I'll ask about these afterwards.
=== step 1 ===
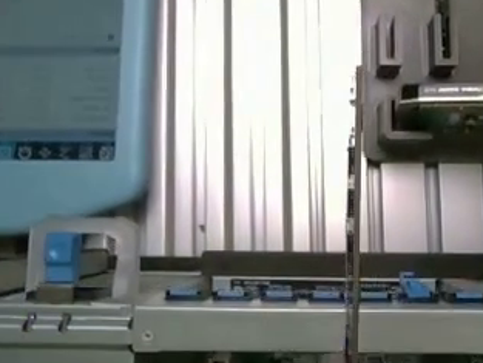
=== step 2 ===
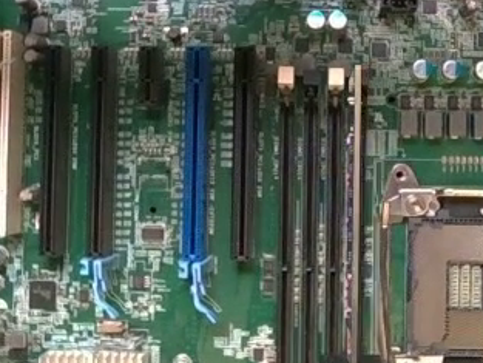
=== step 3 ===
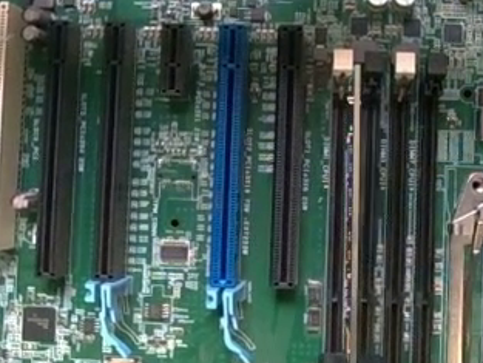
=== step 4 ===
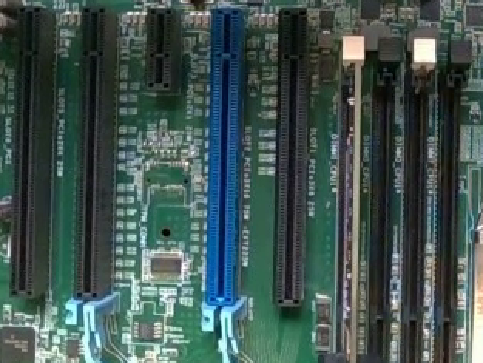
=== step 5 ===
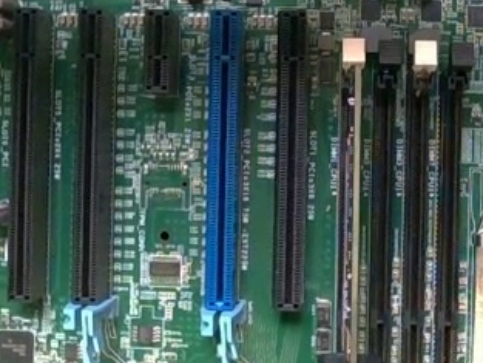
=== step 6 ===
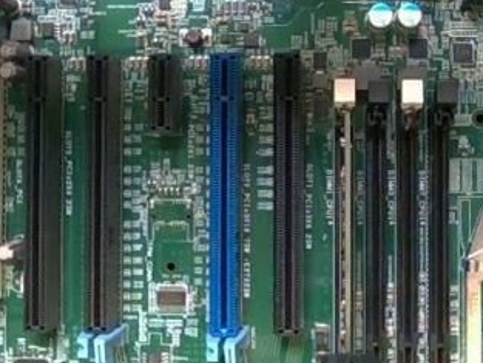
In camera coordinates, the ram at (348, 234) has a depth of 7.7 inches.
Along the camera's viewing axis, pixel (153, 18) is 8.2 inches out.
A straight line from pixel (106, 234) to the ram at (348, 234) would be 3.1 inches long.
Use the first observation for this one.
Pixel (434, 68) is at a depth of 15.2 inches.
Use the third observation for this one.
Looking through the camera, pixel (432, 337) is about 8.2 inches away.
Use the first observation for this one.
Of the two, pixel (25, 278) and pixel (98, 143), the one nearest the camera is pixel (25, 278).
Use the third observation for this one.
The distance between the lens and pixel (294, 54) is 8.3 inches.
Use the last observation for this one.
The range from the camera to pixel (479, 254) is 7.6 inches.
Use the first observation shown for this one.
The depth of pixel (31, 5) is 16.2 inches.
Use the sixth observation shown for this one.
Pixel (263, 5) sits 8.0 inches from the camera.
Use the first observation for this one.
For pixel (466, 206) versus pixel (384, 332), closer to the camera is pixel (384, 332).
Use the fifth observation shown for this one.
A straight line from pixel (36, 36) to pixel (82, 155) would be 1.6 inches long.
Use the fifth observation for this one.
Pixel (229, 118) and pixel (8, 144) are 2.8 inches apart.
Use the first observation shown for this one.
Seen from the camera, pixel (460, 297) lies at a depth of 9.9 inches.
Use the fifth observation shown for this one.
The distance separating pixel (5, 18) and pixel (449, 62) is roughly 5.4 inches.
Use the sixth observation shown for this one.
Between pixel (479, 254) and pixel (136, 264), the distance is 4.5 inches.
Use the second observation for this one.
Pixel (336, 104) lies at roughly 10.0 inches from the camera.
